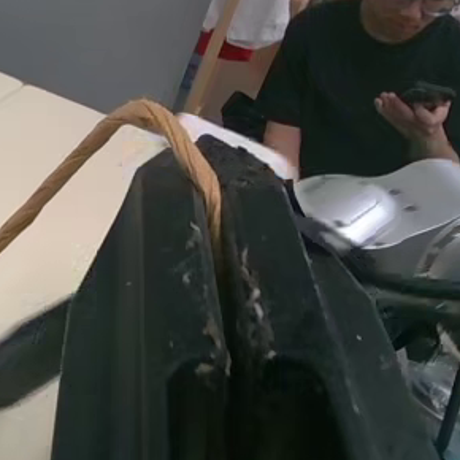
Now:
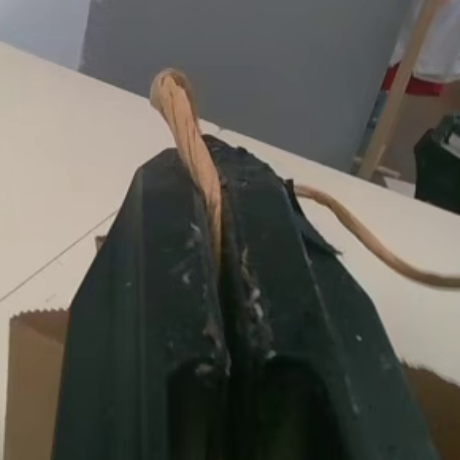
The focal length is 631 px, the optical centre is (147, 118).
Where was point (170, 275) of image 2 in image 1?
on the gripper
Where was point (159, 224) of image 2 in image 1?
on the gripper
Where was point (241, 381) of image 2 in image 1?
on the gripper
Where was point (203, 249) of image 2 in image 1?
on the gripper
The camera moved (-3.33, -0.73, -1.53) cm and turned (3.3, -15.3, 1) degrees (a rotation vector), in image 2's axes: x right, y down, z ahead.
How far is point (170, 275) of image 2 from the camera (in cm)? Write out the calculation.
Match in image 1: it moves with the camera, so can't triangulate
Estimated depth ≈ 6.1 cm
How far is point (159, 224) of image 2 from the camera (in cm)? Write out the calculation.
Match in image 1: it moves with the camera, so can't triangulate
Estimated depth ≈ 6.7 cm
